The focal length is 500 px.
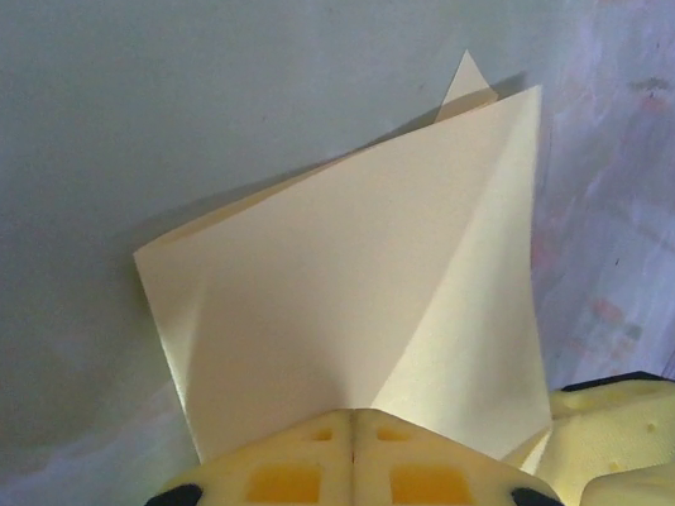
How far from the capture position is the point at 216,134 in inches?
2.40

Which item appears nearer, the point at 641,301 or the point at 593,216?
the point at 593,216

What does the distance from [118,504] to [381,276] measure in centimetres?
5.3

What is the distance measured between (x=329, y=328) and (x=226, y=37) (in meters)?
0.05

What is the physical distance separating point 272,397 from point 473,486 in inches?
1.27

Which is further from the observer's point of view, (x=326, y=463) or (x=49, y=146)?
(x=326, y=463)

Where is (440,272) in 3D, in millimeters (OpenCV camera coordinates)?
(22, 4, 106)

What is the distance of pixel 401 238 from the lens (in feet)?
0.30

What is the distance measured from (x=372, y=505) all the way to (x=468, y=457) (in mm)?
18

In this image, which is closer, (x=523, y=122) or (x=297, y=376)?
(x=297, y=376)

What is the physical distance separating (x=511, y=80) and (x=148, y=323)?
92 mm

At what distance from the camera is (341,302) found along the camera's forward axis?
0.280ft

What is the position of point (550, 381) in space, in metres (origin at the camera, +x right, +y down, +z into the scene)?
(0.082, 0.050, 0.190)

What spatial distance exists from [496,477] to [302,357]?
0.03m

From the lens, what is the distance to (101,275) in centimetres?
5.5

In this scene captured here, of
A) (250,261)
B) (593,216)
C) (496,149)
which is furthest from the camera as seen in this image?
(593,216)

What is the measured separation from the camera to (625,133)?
0.18 meters

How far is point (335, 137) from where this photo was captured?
0.247 ft

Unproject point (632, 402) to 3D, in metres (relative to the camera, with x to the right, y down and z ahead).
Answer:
(0.094, 0.048, 0.155)

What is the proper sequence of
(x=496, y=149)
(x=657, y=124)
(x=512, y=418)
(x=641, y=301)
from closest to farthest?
(x=496, y=149) < (x=512, y=418) < (x=657, y=124) < (x=641, y=301)

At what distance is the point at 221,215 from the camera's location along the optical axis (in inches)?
2.53

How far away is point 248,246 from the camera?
68 mm

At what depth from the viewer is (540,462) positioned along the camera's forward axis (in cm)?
15.0
